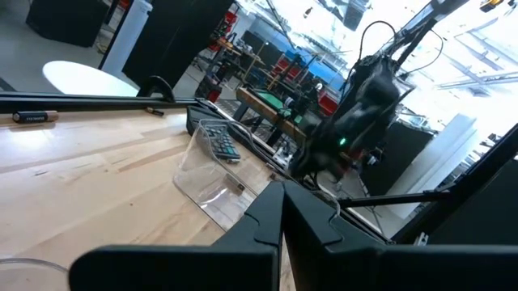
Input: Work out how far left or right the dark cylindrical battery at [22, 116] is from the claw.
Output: It's 31.2 centimetres left.
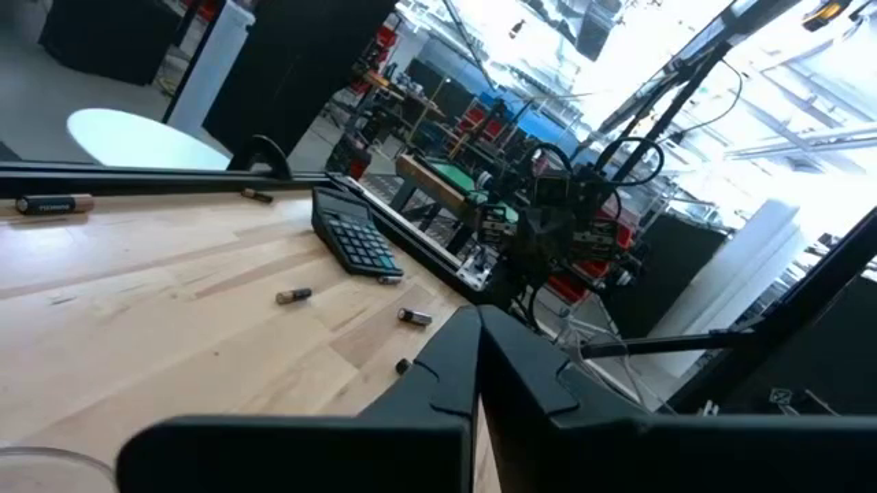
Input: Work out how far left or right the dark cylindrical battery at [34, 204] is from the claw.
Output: It's 31.4 centimetres left.
